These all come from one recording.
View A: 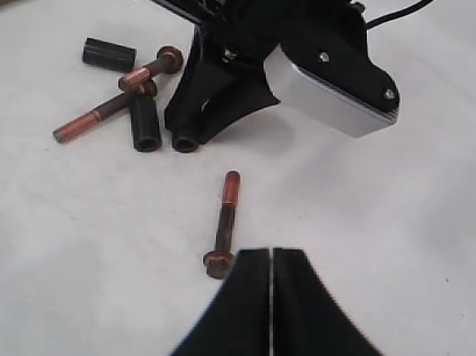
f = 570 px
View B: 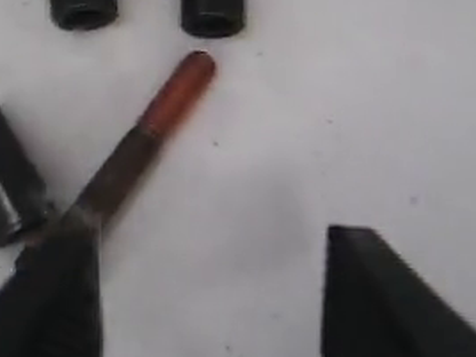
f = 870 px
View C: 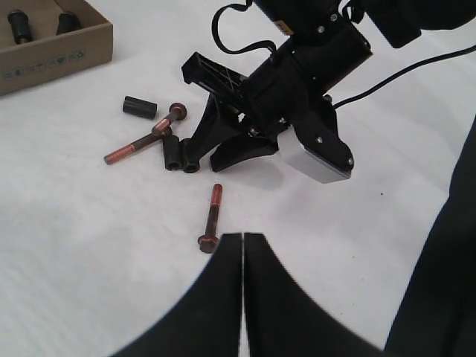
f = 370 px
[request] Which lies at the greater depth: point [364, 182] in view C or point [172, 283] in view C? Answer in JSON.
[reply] {"result": "point [364, 182] in view C"}
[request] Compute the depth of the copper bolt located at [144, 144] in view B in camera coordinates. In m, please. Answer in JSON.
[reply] {"result_m": 0.229}
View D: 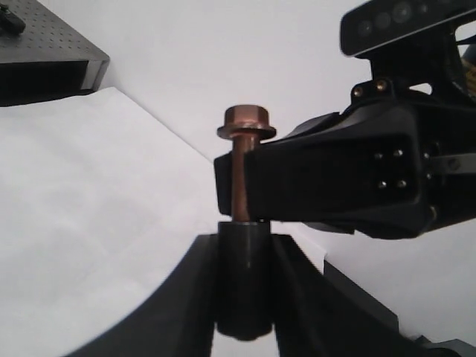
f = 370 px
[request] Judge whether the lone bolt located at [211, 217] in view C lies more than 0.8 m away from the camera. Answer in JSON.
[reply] {"result": false}
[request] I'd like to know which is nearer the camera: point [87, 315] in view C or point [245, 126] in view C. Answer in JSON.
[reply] {"result": "point [87, 315] in view C"}
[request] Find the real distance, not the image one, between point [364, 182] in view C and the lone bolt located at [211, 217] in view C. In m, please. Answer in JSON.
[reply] {"result_m": 0.211}
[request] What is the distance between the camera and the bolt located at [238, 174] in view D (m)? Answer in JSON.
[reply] {"result_m": 0.118}
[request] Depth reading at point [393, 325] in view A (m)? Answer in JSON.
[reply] {"result_m": 0.368}
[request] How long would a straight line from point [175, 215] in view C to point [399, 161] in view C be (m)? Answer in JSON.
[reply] {"result_m": 0.321}
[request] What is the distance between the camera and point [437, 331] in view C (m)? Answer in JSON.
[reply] {"result_m": 0.374}
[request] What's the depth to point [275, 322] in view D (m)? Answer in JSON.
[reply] {"result_m": 0.105}
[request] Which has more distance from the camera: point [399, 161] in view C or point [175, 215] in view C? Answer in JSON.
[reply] {"result": "point [399, 161] in view C"}
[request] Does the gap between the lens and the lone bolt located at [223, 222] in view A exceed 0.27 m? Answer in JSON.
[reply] {"result": true}
